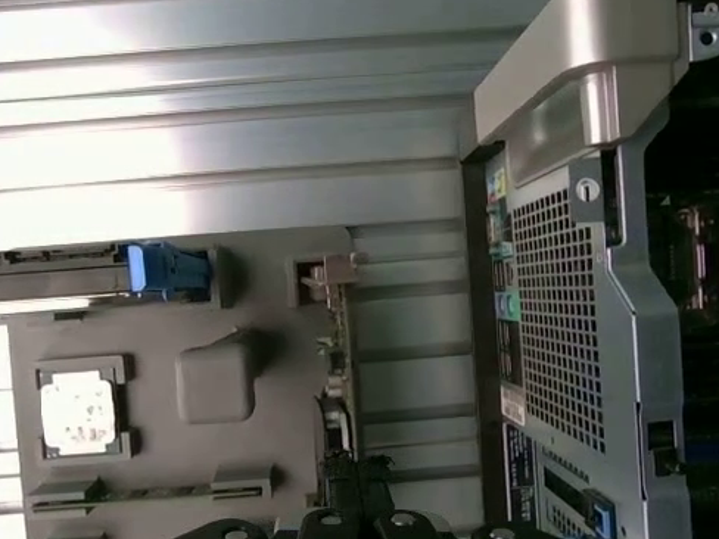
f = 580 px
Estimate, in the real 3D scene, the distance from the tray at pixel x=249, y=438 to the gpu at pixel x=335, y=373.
9.5 cm.

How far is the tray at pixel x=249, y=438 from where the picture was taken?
35.6 cm.

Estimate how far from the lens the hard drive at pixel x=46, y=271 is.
20.6 cm.

